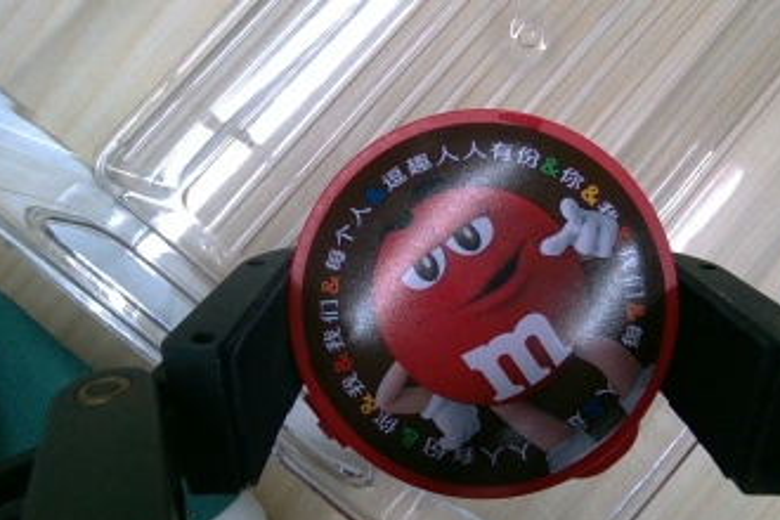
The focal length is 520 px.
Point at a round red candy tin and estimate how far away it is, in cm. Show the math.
Pixel: (485, 299)
Endpoints: (484, 112), (484, 497)
Apparent size = 497 - 112 = 385 px
Physical size ~ 6.3 cm
Depth = focal length * physical size / apparent size = 520 * 6.3 / 385 = 8.5 cm
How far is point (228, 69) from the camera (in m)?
0.16
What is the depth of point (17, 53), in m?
0.16
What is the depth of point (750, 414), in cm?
7.5
